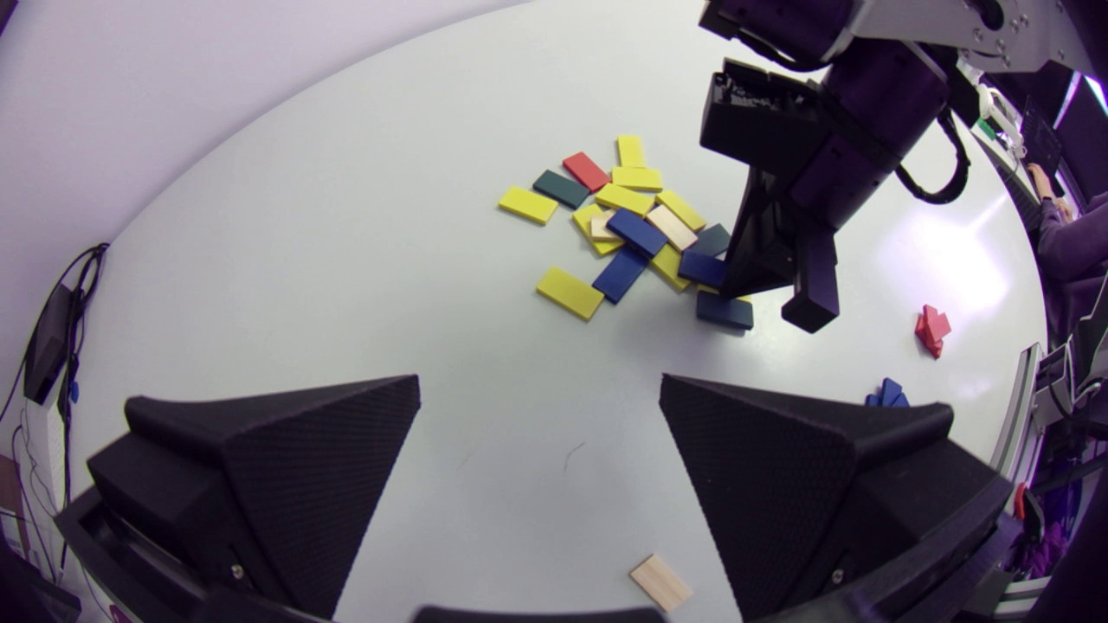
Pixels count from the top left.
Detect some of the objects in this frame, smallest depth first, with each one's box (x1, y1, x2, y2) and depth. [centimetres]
- wooden block: [630, 555, 692, 613]; 17.1 cm
- blue block: [696, 291, 754, 330]; 24.6 cm
- blue block: [678, 251, 726, 289]; 25.7 cm
- yellow block: [536, 267, 604, 321]; 26.1 cm
- yellow block: [650, 245, 691, 292]; 26.8 cm
- blue block: [607, 209, 667, 258]; 26.9 cm
- blue block: [592, 247, 649, 304]; 26.9 cm
- blue block: [686, 224, 730, 257]; 27.3 cm
- wooden block: [646, 206, 698, 251]; 27.3 cm
- wooden block: [589, 210, 622, 241]; 27.7 cm
- yellow block: [656, 190, 706, 231]; 28.9 cm
- yellow block: [596, 183, 654, 216]; 29.5 cm
- yellow block: [499, 186, 557, 225]; 29.6 cm
- yellow block: [612, 166, 664, 192]; 30.6 cm
- red block: [563, 152, 611, 193]; 31.1 cm
- yellow block: [617, 135, 647, 168]; 32.4 cm

